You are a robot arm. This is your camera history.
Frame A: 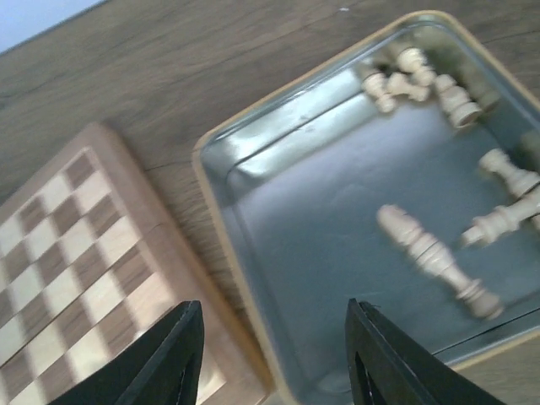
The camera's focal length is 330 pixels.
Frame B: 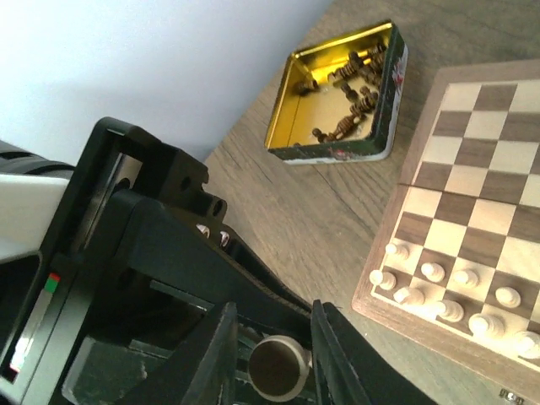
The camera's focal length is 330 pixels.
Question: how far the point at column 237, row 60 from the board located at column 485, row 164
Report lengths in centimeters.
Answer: 49.1cm

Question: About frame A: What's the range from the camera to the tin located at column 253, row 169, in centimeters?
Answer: 26.7cm

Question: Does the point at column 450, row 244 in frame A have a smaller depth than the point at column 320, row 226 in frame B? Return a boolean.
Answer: true

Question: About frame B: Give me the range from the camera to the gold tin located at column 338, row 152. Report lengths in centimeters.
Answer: 42.1cm

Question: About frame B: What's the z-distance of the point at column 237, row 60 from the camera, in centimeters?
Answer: 64.1cm

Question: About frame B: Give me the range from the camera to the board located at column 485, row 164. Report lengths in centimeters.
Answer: 30.5cm

